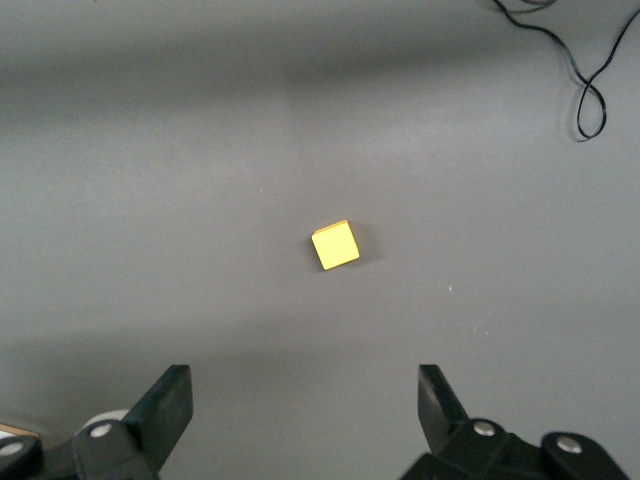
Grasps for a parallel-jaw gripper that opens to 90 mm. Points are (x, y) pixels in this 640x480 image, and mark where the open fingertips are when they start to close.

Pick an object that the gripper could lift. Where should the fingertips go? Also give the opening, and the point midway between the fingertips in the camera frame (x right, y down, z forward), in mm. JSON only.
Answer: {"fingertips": [[312, 252], [360, 234]], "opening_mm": 72, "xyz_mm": [19, 3, 545]}

